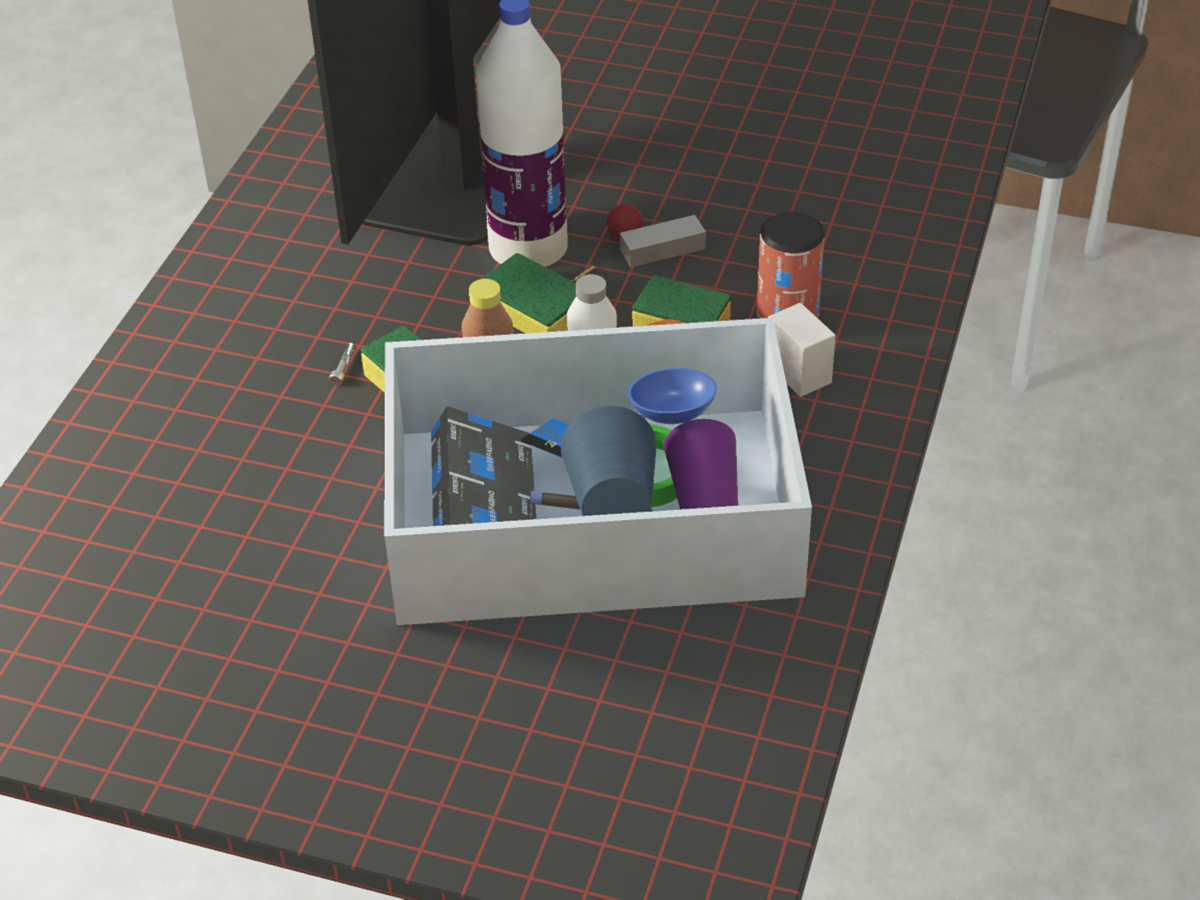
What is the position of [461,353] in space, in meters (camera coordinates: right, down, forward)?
(-0.135, -0.094, 1.992)

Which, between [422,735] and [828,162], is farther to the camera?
[828,162]

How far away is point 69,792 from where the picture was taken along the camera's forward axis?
69.12 inches

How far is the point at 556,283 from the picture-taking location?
2.181 metres

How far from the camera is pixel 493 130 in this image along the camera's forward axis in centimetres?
213.2

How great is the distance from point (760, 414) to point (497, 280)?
1.084 feet

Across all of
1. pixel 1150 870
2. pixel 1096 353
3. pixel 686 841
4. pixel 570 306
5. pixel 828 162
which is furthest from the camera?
pixel 1096 353

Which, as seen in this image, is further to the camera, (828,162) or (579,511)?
(828,162)

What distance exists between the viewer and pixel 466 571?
184.0 centimetres

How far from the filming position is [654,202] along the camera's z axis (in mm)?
2333

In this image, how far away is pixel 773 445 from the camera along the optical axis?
199.7cm

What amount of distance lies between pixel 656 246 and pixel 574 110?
30.6 cm

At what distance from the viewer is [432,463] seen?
1966mm

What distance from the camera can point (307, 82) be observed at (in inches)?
99.27

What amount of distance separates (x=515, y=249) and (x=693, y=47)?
0.482m

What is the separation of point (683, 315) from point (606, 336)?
0.537 ft

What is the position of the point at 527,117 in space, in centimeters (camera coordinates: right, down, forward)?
(-7.5, -34.4, 211.0)
